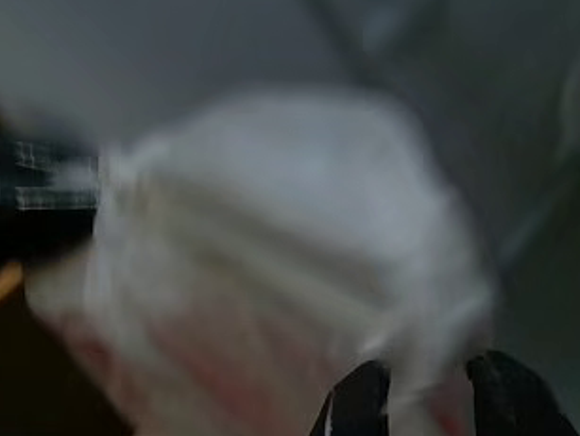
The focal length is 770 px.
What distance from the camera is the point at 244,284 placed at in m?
0.142

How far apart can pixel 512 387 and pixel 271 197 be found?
0.061m

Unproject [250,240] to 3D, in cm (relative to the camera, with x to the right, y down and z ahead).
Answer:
(-0.7, 0.4, 13.9)

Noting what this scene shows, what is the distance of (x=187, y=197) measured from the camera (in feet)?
0.481

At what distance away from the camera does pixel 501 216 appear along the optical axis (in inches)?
15.65

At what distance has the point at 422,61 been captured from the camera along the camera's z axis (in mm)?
354

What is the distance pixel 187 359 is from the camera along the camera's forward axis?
0.173 m

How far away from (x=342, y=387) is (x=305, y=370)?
0.048 metres

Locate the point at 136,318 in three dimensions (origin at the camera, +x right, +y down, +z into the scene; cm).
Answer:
(-3.4, 2.3, 17.3)

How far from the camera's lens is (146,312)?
0.167 metres

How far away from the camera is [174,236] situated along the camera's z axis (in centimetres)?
15.0

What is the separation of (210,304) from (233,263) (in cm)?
1.3

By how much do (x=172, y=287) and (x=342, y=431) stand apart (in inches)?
3.01

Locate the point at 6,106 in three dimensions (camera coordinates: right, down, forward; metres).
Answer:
(-0.093, -0.036, 0.262)

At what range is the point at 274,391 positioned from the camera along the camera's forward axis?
0.153 meters

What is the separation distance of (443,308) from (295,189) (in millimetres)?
43

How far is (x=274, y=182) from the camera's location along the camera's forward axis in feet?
0.451

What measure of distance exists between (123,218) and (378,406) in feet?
0.277
